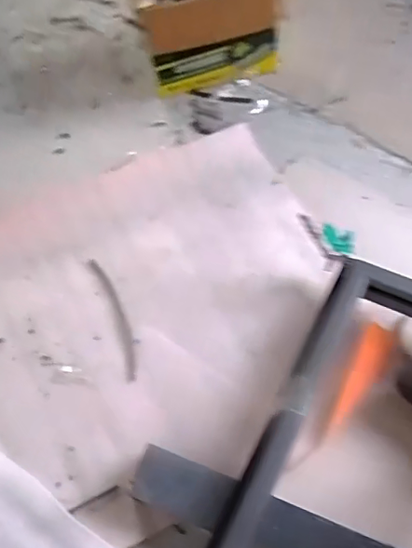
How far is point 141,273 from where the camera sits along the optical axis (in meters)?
1.198

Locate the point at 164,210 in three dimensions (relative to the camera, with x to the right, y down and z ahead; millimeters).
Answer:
(-92, -135, 1277)

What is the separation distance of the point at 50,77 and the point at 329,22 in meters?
0.792

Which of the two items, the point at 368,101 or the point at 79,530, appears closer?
the point at 79,530

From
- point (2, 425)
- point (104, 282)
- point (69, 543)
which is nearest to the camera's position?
point (69, 543)

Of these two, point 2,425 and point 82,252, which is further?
point 82,252

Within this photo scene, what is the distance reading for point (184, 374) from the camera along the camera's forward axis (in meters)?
1.069

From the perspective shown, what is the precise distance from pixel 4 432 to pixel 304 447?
60.0 cm

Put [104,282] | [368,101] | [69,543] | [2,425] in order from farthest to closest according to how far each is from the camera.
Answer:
[368,101] > [104,282] > [2,425] > [69,543]

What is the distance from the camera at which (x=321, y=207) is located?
1.255 metres

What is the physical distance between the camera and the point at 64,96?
152.4cm

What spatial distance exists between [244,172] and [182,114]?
0.854ft

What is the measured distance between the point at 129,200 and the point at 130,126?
27.0cm

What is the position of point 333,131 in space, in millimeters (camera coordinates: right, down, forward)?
(327, -346, 1387)

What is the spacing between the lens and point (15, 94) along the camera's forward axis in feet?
5.086

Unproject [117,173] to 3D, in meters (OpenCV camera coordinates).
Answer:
(-0.201, -0.221, 1.306)

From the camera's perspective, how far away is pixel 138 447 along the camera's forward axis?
0.994 metres

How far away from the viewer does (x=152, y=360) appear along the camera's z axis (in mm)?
1092

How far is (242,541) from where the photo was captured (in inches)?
33.83

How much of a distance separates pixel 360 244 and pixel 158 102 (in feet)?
2.202

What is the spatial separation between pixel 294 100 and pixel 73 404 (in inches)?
38.36

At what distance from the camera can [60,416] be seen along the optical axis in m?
1.054
